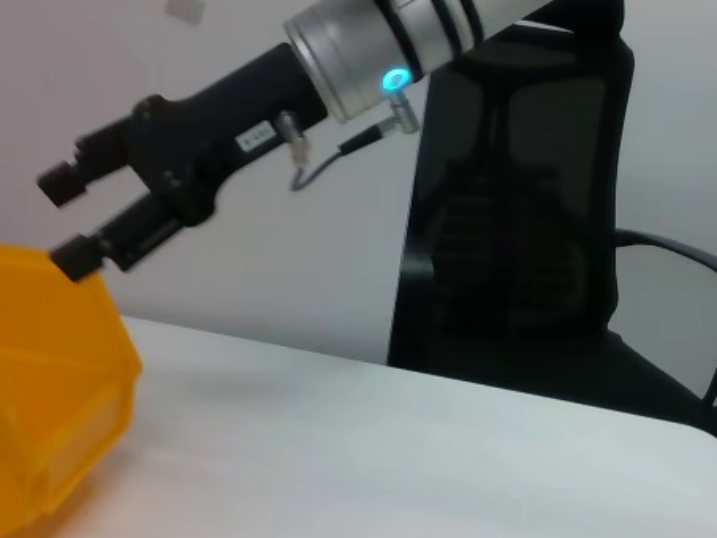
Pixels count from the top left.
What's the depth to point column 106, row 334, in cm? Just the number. 56
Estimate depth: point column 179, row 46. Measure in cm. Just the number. 80
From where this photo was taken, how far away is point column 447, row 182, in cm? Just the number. 183
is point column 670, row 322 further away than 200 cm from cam yes
